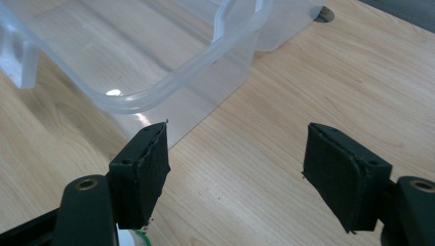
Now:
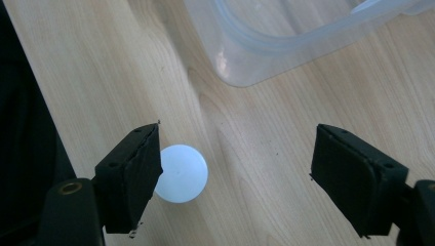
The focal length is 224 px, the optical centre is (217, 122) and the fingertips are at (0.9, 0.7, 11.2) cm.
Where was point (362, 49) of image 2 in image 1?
[253, 84]
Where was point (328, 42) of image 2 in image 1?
[219, 86]
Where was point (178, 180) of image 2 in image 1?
out of view
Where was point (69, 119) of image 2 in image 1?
out of view
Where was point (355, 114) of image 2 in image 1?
[272, 133]
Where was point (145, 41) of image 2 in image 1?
[63, 148]
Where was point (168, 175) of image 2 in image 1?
out of view
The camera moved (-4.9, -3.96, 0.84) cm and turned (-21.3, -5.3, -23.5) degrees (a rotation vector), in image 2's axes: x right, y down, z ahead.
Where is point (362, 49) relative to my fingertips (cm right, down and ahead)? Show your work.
Same point in image 1: (253, 84)
Lens distortion: small
Without the rotation = (253, 84) rotated by (21.3, 5.3, 23.5) degrees = (314, 15)
Disparity in x = 314 - 362 = -48 px
Pixels from centre = 314 - 217 = 97 px
Depth = (focal length * move right - pixels from centre * move ahead) / disparity = (224 * (-4.9) - 97 * 0.84) / (-48) = (-1097.6 - 81.48) / (-48) = -1179.08 / (-48) = 24.6 cm
Right of the camera ~ 16.2 cm
Down from the camera ~ -8.1 cm
Offset = (right, down, depth) - fingertips = (16.2, -8.1, 24.6) - (0.9, 0.7, 11.2) = (15.3, -8.8, 13.4) cm
Would closing now pinch that exact spot? no
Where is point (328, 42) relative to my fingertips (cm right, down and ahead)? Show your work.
Same point in image 1: (219, 86)
Lens distortion: small
Without the rotation = (219, 86) rotated by (21.3, 5.3, 23.5) degrees = (276, 2)
Disparity in x = 276 - 328 = -52 px
Pixels from centre = 276 - 217 = 59 px
Depth = (focal length * move right - pixels from centre * move ahead) / disparity = (224 * (-4.9) - 59 * 0.84) / (-52) = (-1097.6 - 49.56) / (-52) = -1147.16 / (-52) = 22.1 cm
Right of the camera ~ 11.1 cm
Down from the camera ~ -8.0 cm
Offset = (right, down, depth) - fingertips = (11.1, -8.0, 22.1) - (0.9, 0.7, 11.2) = (10.2, -8.7, 10.9) cm
Would closing now pinch that exact spot? no
